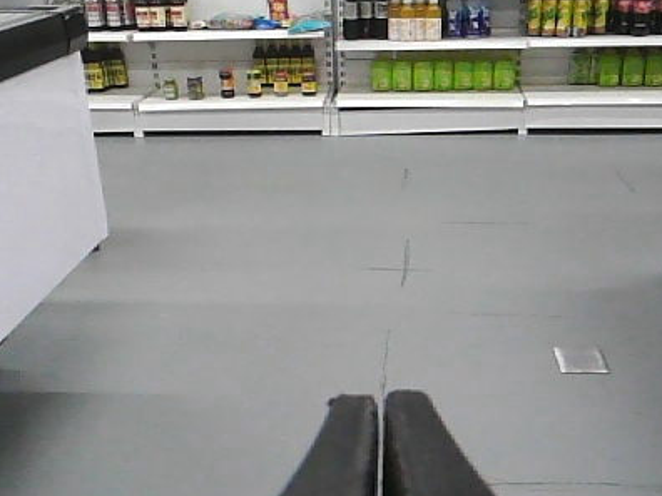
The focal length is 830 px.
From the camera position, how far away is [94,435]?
5.857 feet

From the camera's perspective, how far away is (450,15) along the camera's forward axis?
153.08 inches

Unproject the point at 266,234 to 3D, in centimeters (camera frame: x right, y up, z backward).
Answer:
(-22.2, 4.5, -285.3)

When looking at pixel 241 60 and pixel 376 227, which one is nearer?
pixel 376 227

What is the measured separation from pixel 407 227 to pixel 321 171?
29.73 inches

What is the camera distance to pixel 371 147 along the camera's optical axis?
3.80 metres

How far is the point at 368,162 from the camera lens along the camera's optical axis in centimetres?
358.7

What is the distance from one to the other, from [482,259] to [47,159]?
137.8 cm

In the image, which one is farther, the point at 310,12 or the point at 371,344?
the point at 310,12

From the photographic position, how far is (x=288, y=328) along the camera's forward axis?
2.19m

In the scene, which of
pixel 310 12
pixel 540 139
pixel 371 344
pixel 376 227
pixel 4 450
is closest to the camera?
pixel 4 450

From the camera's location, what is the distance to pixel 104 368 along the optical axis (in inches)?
80.40

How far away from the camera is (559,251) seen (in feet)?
8.54

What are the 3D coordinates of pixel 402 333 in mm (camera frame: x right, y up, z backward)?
(183, -223, -2143)

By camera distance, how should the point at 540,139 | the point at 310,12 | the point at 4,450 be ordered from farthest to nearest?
the point at 310,12
the point at 540,139
the point at 4,450

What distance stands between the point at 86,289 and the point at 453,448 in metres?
2.49

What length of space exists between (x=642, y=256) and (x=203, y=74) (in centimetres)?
259.6

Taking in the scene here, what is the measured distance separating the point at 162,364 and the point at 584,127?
2590 millimetres

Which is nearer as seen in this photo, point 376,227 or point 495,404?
point 495,404

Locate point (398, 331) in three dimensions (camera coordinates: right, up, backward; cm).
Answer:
(17.6, -21.9, -215.3)

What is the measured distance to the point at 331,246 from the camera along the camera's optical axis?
2.71 meters

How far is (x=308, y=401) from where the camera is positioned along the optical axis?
184.0 centimetres

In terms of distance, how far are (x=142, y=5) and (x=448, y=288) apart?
2378 millimetres
